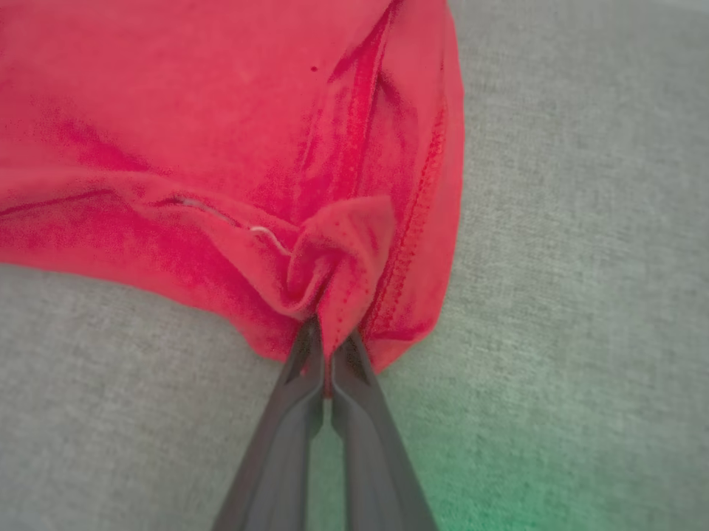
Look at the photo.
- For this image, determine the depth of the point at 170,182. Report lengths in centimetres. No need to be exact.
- 11 centimetres from the camera.
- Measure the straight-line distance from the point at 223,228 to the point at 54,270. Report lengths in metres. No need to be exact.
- 0.05 metres or so.
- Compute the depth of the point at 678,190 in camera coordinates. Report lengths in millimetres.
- Roughly 129 millimetres.
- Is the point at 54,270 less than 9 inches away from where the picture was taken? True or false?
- True
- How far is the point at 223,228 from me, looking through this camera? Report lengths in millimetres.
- Estimated at 102 millimetres.
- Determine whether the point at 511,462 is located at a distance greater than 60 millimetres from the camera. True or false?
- True
